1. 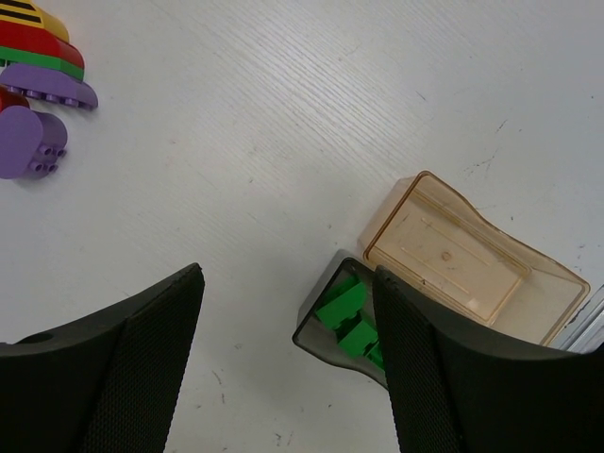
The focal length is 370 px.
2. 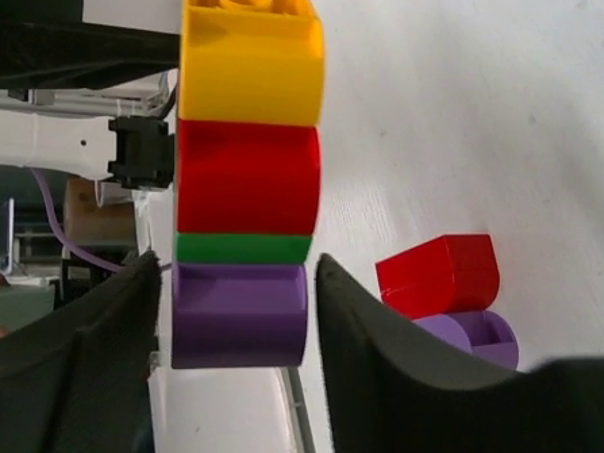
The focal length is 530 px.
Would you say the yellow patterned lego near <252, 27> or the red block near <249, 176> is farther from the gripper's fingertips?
The yellow patterned lego
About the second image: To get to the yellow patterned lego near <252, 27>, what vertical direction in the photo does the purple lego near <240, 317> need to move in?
Up
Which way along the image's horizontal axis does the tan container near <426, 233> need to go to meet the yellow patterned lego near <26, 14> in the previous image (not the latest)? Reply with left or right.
Left
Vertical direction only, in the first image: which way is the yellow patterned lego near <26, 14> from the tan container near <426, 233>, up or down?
Up
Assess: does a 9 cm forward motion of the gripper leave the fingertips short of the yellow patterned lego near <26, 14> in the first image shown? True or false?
True
